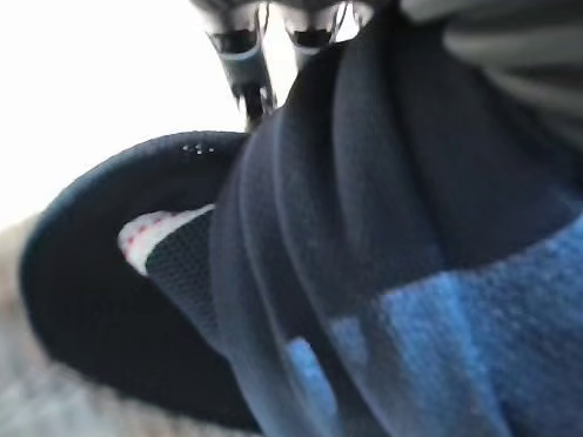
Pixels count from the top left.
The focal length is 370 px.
is the spot at (565, 81) further away than 30 mm from cam
A) Yes B) No
A
Please tell me the depth of the spot at (367, 39) as seen from the camera.
A) 35 mm B) 64 mm
B
what is distance of the spot at (376, 21) to the camera
A) 65 mm B) 187 mm C) 110 mm
A
Give the depth of the spot at (262, 82) relative to the camera.
A) 34 mm B) 82 mm C) 53 mm D) 127 mm
D
Quick check: how far is the spot at (262, 82) from the spot at (498, 75)?
A) 90 mm B) 20 mm C) 42 mm D) 189 mm
A
Estimate the distance from the camera to the spot at (518, 148).
A) 151 mm B) 51 mm C) 105 mm D) 73 mm
B
